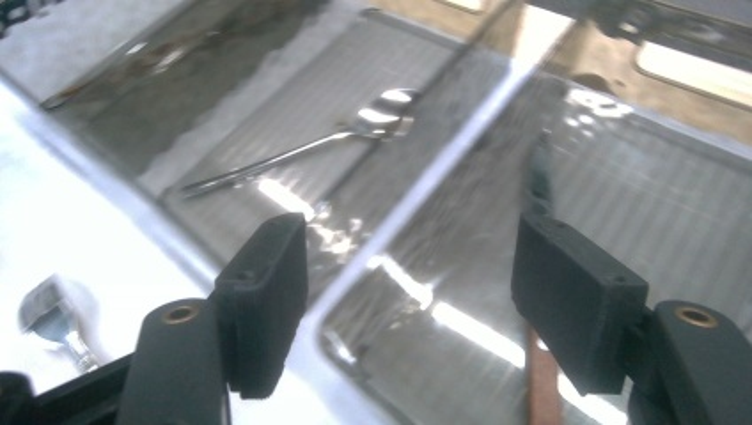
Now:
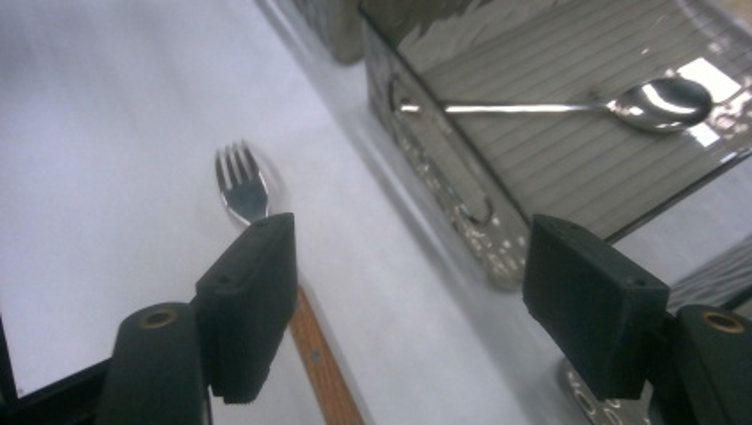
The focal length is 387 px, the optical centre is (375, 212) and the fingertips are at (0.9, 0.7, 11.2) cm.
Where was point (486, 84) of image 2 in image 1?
[258, 149]
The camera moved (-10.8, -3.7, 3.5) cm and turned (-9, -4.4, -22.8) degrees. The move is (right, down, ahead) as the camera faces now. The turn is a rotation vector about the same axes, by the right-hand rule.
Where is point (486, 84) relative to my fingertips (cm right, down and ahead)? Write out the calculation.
Same point in image 1: (258, 149)
Lens distortion: small
Without the rotation = (258, 149) rotated by (9, 4.4, 22.8) degrees = (331, 51)
Disparity in x = 331 - 486 = -155 px
Pixels from centre = 331 - 375 = -44 px
Depth = (focal length * move right - pixels from centre * move ahead) / disparity = (387 * (-10.8) - (-44) * 3.5) / (-155) = (-4179.6 - (-154)) / (-155) = -4025.6 / (-155) = 26.0 cm
Right of the camera = (x - centre x) * depth / focal length = (486 - 375) * 26.0 / 387 = 7.5 cm
Down from the camera = (y - centre y) * depth / focal length = (84 - 212) * 26.0 / 387 = -8.6 cm
From the fingertips = (right, down, depth) - fingertips = (7.5, -8.6, 26.0) - (0.9, 0.7, 11.2) = (6.6, -9.3, 14.8) cm
Would the fingertips close on that exact spot? no
